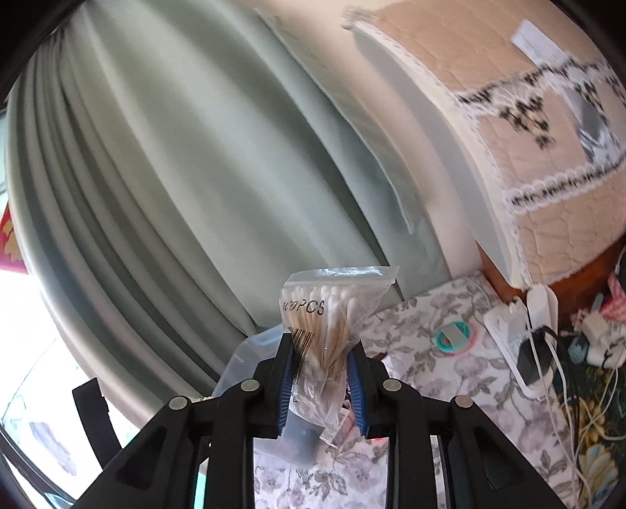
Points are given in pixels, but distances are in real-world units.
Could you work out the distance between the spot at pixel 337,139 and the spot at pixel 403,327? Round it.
41 cm
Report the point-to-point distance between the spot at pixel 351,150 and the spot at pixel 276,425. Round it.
41 cm
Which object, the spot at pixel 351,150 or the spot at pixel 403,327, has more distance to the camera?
the spot at pixel 403,327
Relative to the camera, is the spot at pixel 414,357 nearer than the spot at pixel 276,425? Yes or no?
no
